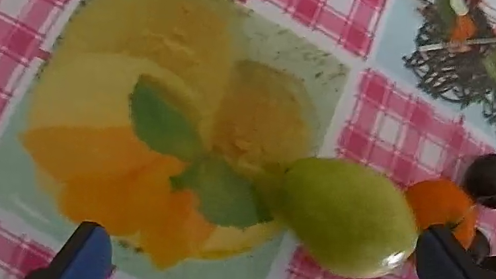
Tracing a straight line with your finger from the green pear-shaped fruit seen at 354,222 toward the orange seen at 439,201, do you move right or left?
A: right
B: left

A

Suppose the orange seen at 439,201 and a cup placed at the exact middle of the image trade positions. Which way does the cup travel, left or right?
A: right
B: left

A

